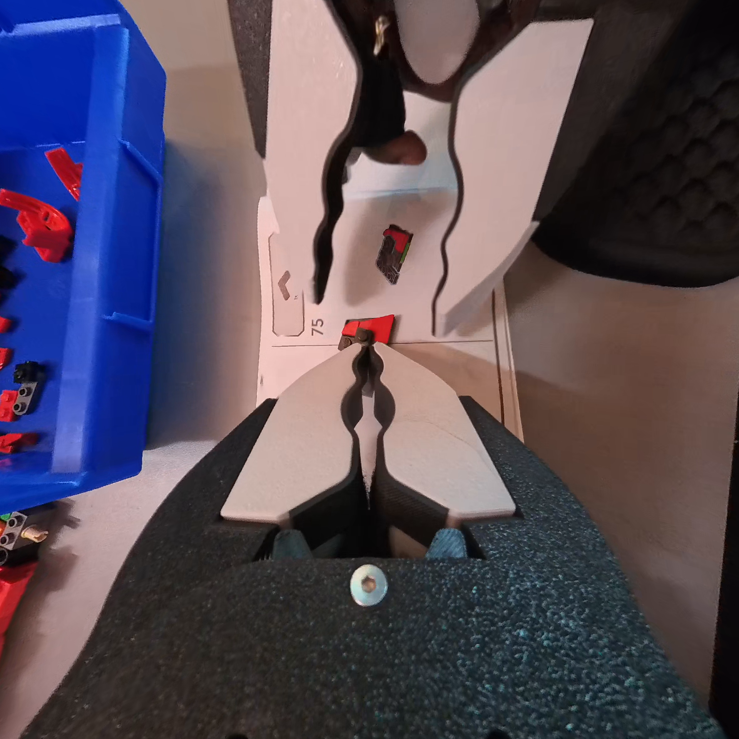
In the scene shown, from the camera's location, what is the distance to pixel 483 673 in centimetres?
4.1

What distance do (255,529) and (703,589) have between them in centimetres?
19.6

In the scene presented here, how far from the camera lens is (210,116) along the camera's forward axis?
0.189 m

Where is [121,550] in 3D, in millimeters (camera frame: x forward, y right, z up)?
(153, -122, -90)

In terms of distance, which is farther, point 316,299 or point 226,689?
point 316,299

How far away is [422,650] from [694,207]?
21.0 centimetres

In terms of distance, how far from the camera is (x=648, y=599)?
0.449 feet

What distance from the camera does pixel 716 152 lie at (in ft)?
0.481

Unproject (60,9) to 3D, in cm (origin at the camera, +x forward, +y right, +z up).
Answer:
(13.3, -13.3, 15.5)

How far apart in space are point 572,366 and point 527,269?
0.055 metres

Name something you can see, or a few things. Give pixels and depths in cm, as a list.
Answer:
- instruction booklet (403,304): 16.2 cm
- small red-and-black assembly (368,330): 15.7 cm
- tabletop (599,380): 15.2 cm

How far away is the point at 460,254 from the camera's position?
0.102 meters

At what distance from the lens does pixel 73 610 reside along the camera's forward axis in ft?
0.492

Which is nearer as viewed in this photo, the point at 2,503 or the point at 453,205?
the point at 2,503

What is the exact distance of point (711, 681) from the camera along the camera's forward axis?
0.429 ft

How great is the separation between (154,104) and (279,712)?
226 mm

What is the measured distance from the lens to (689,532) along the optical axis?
0.459 ft

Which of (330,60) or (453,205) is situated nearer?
(330,60)
